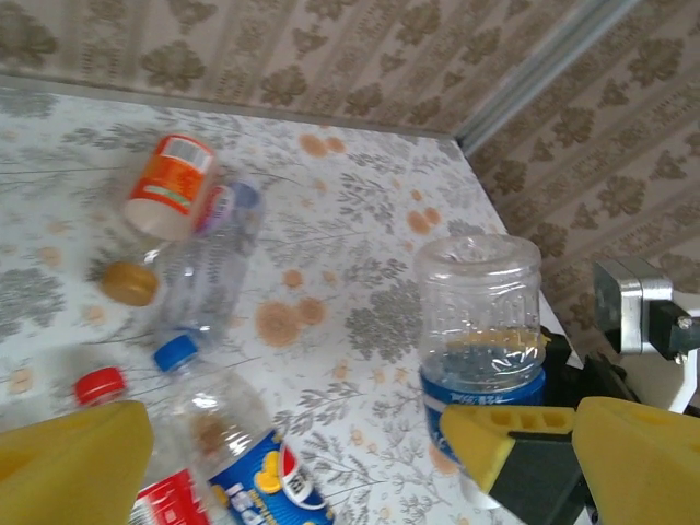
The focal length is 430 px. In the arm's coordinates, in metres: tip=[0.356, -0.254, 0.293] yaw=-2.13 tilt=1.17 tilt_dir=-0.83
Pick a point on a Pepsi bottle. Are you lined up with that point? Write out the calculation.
Pepsi bottle: at (257, 470)
Where the gripper would land if lowered vertically: (161, 516)
Offset right in the image ≈ 0.055 m
Offset up in the image ≈ 0.030 m
Image right, in the arm's axes = (cos(yaw), sin(yaw)) = (cos(-2.13), sin(-2.13)) = (-0.531, -0.848)
Image up, in the arm's axes = (-sin(yaw), cos(yaw)) = (0.848, -0.531)
Move = offset right × image right + offset up × image up = 0.055 × (-0.531, -0.848) + 0.030 × (0.848, -0.531) = (-0.004, -0.063) m
Target = tip + move = (0.356, -0.254) + (-0.004, -0.063) = (0.352, -0.317) m
Length of the move = √((-0.004)² + (-0.063)²) = 0.063 m
Lined up (within 0.02 m)? 0.063 ≥ 0.02, so no
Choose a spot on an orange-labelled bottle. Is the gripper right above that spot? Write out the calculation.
Orange-labelled bottle: at (170, 197)
Where the gripper would land if lowered vertically: (161, 516)
Offset right in the image ≈ -0.050 m, after correcting for the viewing angle (in raw pixels, the point is right of the landing spot)
Offset up in the image ≈ 0.222 m
Image right, in the arm's axes = (cos(yaw), sin(yaw)) = (cos(-2.13), sin(-2.13)) = (-0.531, -0.848)
Image up, in the arm's axes = (-sin(yaw), cos(yaw)) = (0.848, -0.531)
Move = offset right × image right + offset up × image up = -0.050 × (-0.531, -0.848) + 0.222 × (0.848, -0.531) = (0.215, -0.075) m
Target = tip + move = (0.356, -0.254) + (0.215, -0.075) = (0.571, -0.329) m
Length of the move = √(0.215² + (-0.075)²) = 0.228 m
Lined up (within 0.02 m)? 0.228 ≥ 0.02, so no
